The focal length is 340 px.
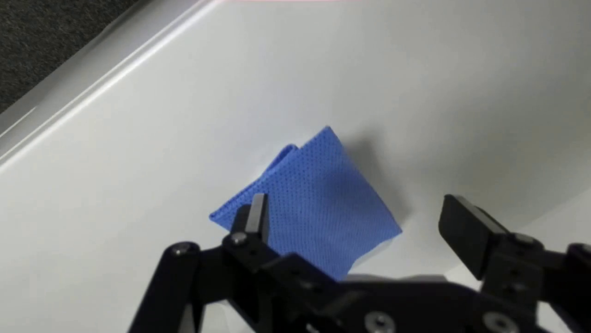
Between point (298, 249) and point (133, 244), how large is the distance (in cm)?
18.1

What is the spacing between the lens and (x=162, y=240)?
0.357m

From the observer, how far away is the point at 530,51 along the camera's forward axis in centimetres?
35.5

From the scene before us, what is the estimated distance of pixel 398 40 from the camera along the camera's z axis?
0.997ft

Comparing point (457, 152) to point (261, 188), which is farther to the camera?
point (457, 152)

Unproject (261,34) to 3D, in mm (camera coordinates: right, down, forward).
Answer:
(-28, -106, 269)

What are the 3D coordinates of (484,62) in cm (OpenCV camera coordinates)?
(19.1, -10.7, 34.5)

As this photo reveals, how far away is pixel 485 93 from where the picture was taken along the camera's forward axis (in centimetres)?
37.0

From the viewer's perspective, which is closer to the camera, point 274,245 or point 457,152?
point 274,245

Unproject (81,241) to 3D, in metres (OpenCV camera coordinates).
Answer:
(-0.210, 0.072, 0.330)

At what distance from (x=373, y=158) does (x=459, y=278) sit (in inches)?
12.01

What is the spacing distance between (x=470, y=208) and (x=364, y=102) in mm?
203

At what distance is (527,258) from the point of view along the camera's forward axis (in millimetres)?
107

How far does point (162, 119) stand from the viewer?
11.23 inches

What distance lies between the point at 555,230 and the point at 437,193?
26.8 centimetres

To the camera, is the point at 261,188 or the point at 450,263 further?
the point at 450,263

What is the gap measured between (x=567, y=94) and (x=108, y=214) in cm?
53.1

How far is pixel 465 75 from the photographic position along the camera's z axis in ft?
1.140

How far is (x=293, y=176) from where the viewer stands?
24.2 cm

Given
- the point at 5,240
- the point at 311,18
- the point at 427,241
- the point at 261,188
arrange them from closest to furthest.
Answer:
the point at 261,188, the point at 311,18, the point at 5,240, the point at 427,241

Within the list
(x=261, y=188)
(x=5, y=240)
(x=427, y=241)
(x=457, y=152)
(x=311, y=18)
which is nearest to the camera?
(x=261, y=188)

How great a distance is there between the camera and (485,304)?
0.085 metres

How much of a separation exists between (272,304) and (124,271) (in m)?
0.334
